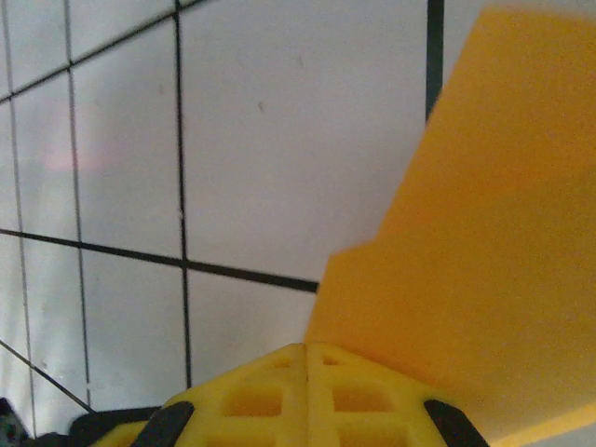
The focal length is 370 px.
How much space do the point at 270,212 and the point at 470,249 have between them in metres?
0.07

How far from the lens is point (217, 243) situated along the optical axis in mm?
138

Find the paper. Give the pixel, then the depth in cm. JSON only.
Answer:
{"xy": [493, 233], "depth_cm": 6.3}

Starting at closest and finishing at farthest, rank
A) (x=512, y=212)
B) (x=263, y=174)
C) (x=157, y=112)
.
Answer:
(x=512, y=212)
(x=263, y=174)
(x=157, y=112)

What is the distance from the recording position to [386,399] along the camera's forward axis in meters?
0.07

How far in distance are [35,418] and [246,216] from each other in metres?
0.28

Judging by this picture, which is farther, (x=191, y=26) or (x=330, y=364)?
(x=191, y=26)

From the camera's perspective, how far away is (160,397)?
170 mm

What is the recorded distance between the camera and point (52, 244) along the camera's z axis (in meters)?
0.24

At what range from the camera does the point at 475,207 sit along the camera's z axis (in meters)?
0.07

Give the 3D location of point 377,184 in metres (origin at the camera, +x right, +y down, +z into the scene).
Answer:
(0.021, -0.011, 0.097)

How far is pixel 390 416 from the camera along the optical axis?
0.06 metres

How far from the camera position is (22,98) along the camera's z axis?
250 millimetres

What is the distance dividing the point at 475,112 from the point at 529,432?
0.203 ft

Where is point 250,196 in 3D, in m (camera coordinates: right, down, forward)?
(-0.016, -0.010, 0.126)

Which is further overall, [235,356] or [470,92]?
[235,356]

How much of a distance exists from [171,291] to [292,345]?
0.292ft

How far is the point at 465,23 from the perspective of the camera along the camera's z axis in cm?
8.2
